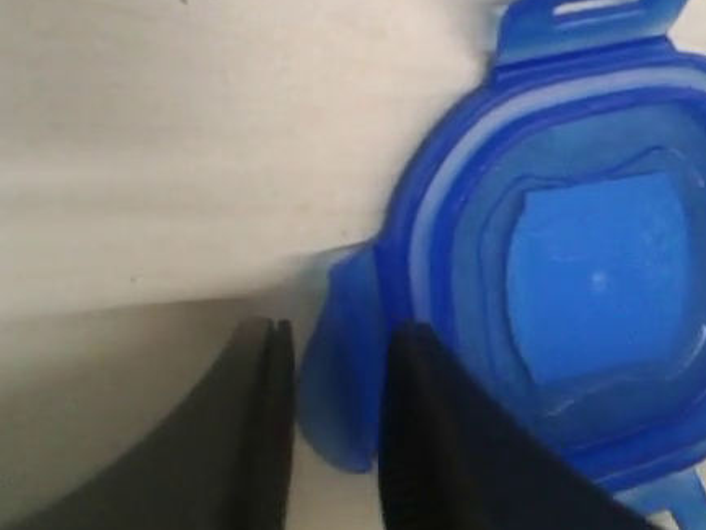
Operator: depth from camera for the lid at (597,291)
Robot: Around 14.3cm.
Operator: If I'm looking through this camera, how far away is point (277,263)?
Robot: Its depth is about 13.1cm.
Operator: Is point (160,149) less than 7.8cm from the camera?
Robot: no
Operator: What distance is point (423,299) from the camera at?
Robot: The depth is 13.2cm.
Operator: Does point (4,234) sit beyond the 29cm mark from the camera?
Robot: no
